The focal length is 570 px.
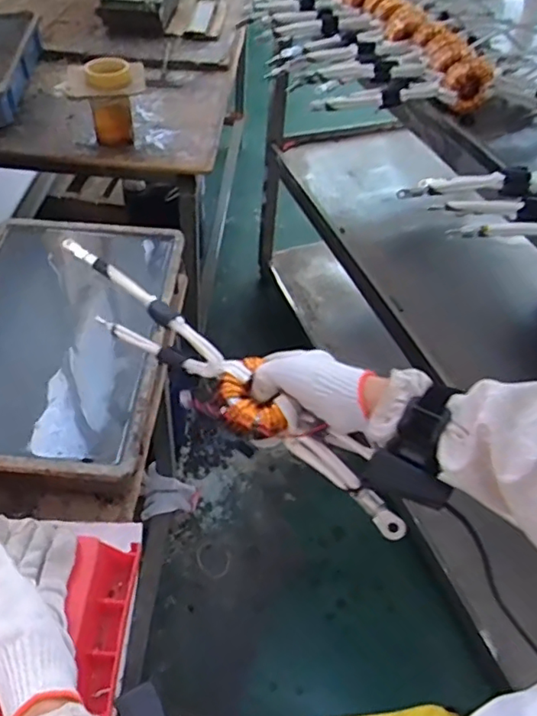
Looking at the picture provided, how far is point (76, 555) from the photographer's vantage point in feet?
1.545

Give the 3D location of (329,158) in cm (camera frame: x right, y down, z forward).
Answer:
(18.3, -60.2, 176.1)

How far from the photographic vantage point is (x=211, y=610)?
136.4 centimetres

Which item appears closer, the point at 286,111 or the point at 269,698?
the point at 269,698

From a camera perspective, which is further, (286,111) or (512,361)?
(286,111)

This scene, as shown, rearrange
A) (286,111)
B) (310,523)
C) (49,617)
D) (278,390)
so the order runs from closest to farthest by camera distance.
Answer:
(49,617)
(278,390)
(310,523)
(286,111)

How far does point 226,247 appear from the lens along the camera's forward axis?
2.234 meters

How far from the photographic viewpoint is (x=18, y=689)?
35.2 centimetres

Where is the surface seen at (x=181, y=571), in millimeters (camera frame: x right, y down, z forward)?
(-224, 550, 1415)

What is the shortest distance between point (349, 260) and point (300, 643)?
93.8 centimetres

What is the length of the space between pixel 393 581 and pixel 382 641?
5.62 inches

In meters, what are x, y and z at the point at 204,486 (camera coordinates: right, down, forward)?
(-0.185, 0.370, 1.599)

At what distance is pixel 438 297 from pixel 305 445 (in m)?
0.877

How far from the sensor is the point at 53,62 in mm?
1483

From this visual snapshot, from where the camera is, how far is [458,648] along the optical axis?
4.298ft

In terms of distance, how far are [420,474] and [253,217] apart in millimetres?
2102

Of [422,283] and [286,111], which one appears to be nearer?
[422,283]

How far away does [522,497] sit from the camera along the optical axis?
1.339ft

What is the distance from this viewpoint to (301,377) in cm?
51.2

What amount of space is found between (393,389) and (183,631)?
3.670 feet

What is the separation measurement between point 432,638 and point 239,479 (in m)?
0.628

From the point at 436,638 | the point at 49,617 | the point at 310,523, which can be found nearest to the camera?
the point at 49,617

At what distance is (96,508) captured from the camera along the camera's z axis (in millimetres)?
638
